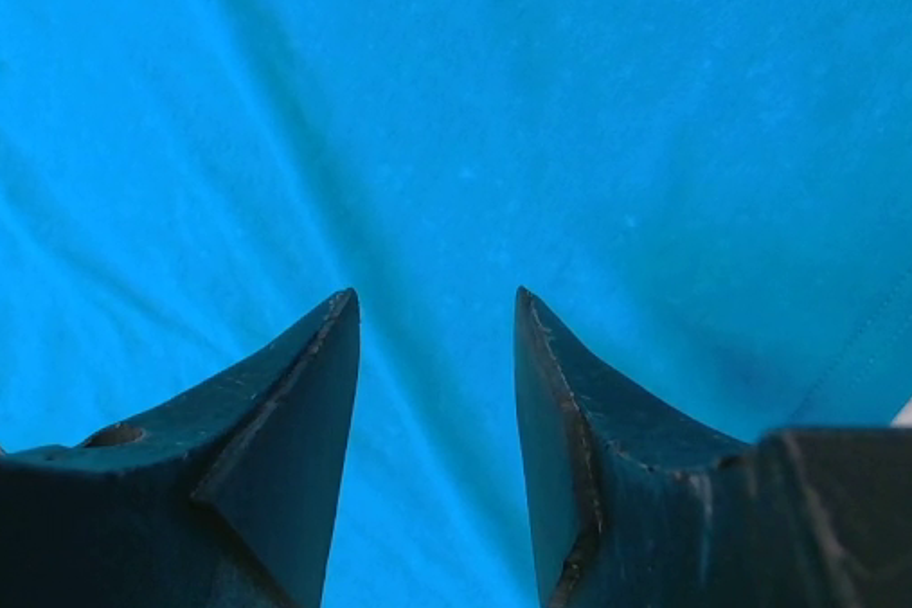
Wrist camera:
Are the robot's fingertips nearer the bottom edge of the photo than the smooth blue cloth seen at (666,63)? Yes.
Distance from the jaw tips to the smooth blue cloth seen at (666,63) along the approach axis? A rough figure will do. 7 centimeters.
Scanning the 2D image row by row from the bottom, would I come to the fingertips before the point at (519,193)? Yes.
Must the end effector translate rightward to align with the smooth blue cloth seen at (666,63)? Yes.
